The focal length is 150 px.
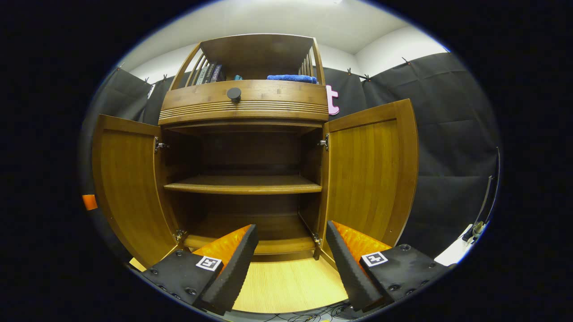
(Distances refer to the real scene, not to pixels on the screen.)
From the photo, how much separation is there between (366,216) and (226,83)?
1.898 feet

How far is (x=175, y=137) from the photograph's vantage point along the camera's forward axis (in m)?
0.446

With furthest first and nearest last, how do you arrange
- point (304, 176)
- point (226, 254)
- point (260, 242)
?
point (304, 176) > point (260, 242) > point (226, 254)

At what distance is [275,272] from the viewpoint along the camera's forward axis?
43.3 centimetres

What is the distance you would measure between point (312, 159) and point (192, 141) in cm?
59.8

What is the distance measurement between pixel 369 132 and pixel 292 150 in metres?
0.590

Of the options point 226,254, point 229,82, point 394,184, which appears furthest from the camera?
point 229,82

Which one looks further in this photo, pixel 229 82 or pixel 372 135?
pixel 229 82

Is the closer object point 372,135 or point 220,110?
point 372,135

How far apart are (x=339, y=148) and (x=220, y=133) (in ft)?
2.174

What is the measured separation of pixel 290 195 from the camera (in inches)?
34.70

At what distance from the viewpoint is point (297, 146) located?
2.775 feet

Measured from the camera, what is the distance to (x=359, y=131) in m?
0.304

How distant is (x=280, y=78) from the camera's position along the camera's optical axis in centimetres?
44.5

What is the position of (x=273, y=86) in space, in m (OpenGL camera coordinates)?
(-0.044, 0.285, -0.399)

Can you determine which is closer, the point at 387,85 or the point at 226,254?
the point at 226,254

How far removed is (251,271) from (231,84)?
2.612 feet

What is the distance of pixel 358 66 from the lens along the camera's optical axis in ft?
3.812

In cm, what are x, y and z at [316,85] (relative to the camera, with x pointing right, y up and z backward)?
(10.2, 31.4, -43.1)

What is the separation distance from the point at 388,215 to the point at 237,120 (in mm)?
473

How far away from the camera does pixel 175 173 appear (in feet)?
1.483

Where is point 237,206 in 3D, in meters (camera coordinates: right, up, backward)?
(-0.313, -0.301, -0.828)

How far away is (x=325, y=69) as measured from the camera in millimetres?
1069
